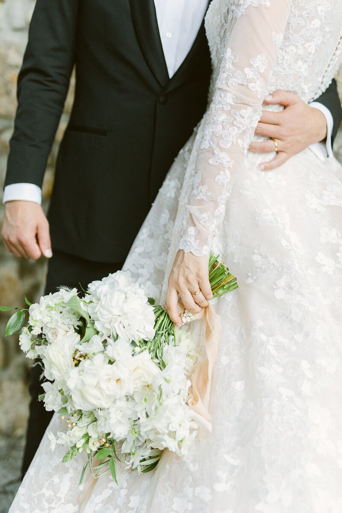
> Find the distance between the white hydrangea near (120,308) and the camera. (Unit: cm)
99.8 centimeters
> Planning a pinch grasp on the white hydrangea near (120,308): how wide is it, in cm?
13.5 centimeters
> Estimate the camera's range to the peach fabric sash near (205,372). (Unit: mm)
1034 millimeters
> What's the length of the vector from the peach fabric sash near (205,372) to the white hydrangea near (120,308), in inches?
7.3 inches
